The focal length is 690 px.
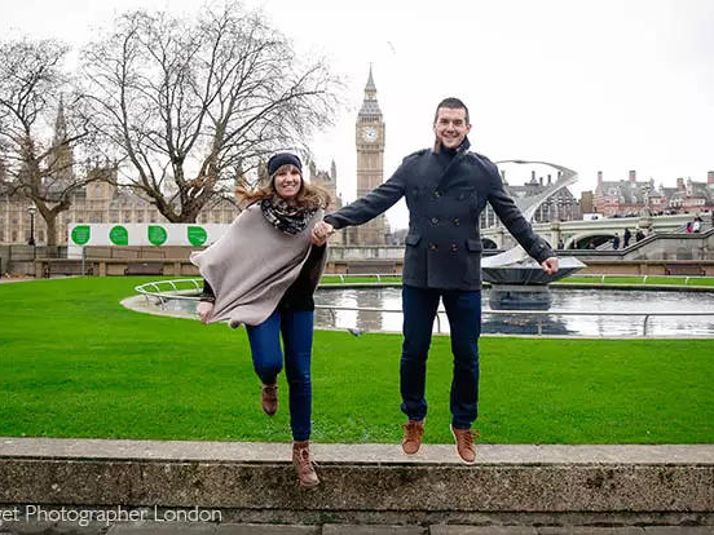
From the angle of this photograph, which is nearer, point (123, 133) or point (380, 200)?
point (380, 200)

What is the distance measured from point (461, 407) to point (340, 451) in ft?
2.42

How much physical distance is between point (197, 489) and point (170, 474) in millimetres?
167

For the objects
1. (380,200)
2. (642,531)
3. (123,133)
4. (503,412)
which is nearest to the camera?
(642,531)

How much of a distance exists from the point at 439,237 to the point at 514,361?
12.3 ft

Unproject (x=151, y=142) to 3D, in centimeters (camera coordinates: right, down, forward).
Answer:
(-1062, -647, 3552)

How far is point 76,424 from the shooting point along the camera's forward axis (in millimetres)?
4577

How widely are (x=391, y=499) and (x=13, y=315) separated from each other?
10.7 metres

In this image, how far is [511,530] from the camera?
356 centimetres

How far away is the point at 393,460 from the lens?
3.75 metres

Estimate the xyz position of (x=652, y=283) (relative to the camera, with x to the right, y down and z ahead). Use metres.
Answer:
(9.30, 0.51, 21.59)

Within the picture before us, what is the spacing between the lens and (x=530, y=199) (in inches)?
807

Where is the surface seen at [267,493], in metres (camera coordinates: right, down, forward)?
(-0.49, 1.23, 3.75)

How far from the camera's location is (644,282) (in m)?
20.9

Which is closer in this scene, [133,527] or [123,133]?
[133,527]

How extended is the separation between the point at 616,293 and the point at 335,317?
31.6ft

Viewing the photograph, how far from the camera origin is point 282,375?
6.52 m

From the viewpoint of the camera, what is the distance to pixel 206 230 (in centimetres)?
3240

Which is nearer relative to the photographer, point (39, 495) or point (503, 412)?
point (39, 495)

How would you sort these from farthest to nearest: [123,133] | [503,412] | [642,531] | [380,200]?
1. [123,133]
2. [503,412]
3. [380,200]
4. [642,531]

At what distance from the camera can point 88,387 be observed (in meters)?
5.87

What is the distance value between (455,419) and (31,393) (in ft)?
11.8

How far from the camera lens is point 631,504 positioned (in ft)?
12.1
